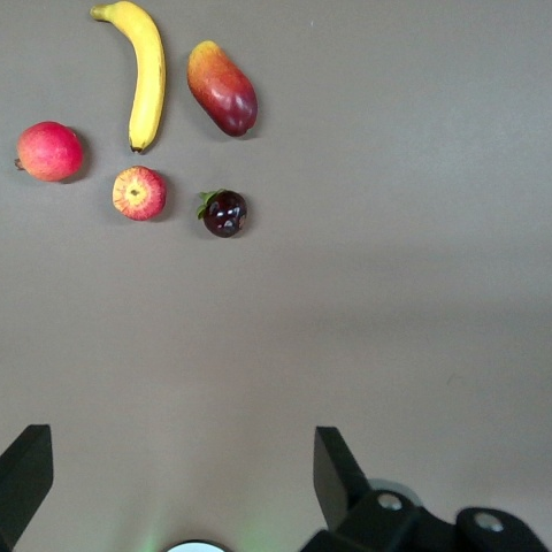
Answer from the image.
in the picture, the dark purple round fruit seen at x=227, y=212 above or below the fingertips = above
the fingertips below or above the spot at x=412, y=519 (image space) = above
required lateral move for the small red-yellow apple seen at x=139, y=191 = left
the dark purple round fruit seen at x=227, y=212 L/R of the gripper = right
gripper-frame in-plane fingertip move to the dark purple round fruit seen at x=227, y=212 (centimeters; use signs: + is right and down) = 3.0, -11.4
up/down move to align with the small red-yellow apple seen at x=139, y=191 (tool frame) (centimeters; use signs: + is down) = -13.9
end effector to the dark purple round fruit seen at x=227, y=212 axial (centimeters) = 41.5
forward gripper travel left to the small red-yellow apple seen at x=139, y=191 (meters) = 0.407
